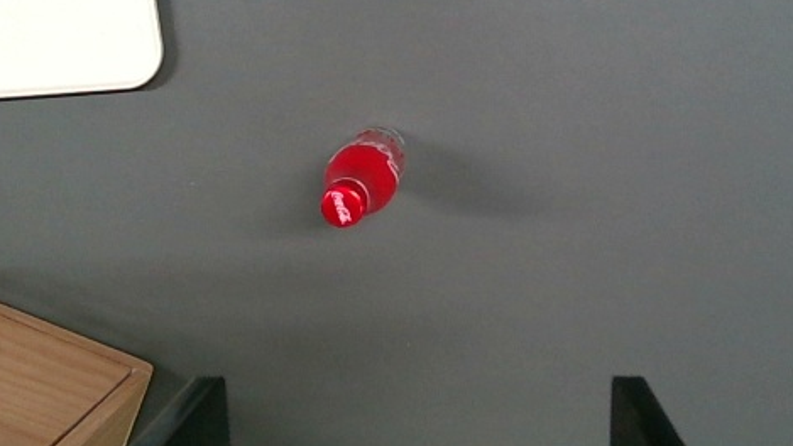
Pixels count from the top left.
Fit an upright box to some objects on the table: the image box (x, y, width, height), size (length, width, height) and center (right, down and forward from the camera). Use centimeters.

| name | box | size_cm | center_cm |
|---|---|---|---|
| red bottle | [321, 127, 83, 101] | [4.5, 4.2, 19.2] | [-1.9, -4.6, 49.2] |

